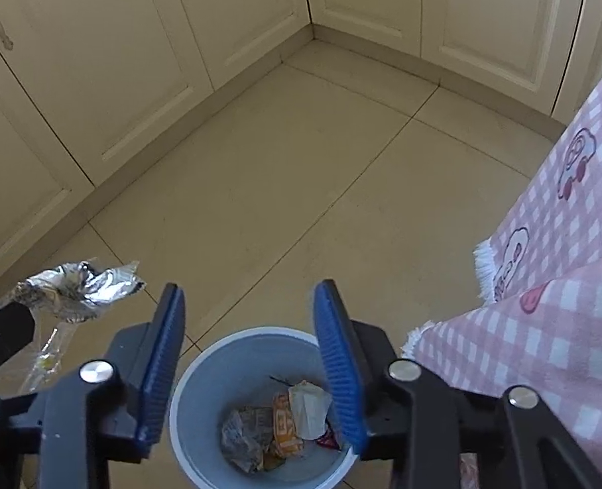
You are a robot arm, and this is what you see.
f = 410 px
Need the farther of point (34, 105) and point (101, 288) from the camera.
The more distant is point (34, 105).
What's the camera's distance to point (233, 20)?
98 centimetres.
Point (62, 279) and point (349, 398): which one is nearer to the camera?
Point (349, 398) sits closer.
